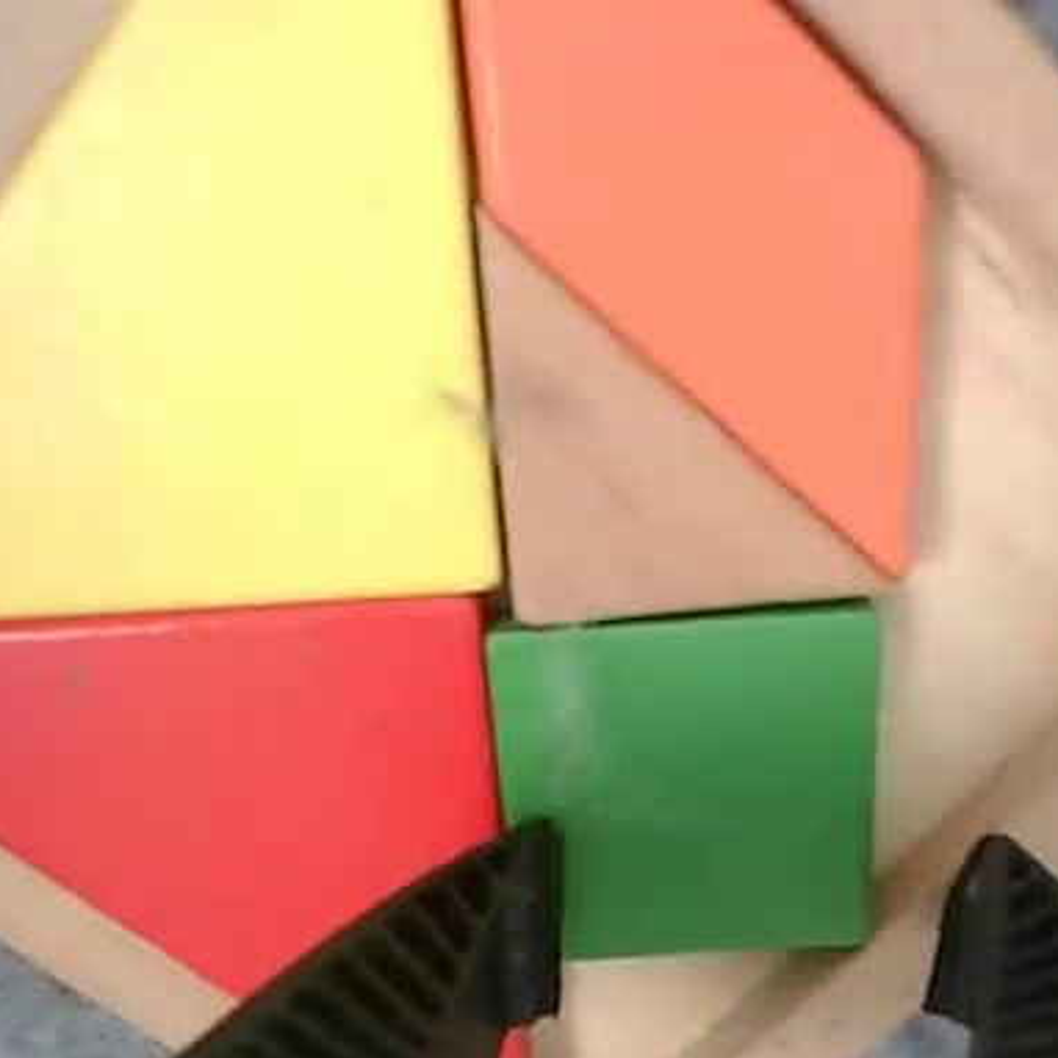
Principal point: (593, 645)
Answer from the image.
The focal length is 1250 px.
Express the location of the green square relative to the camera as a 3D vector in centimeters, with the axes being x right, y down, z forward.
0.9, 1.1, 12.4
position of the orange parallelogram wrt camera, x right, y down, z forward, units centimeters?
1.0, -3.5, 10.8
